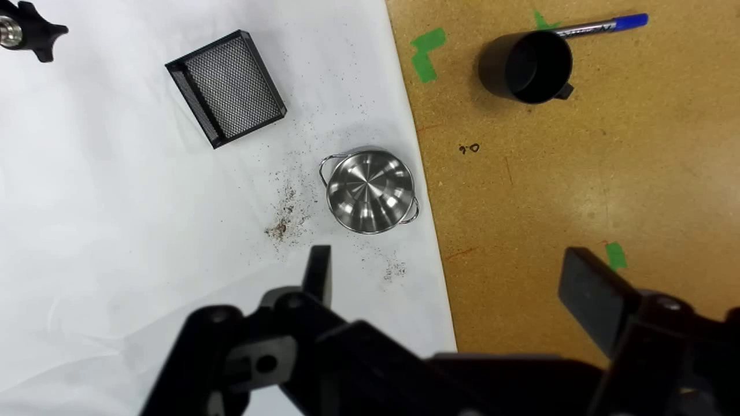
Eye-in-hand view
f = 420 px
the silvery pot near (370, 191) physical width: 0.128 m.
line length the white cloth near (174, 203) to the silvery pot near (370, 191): 0.285 m.
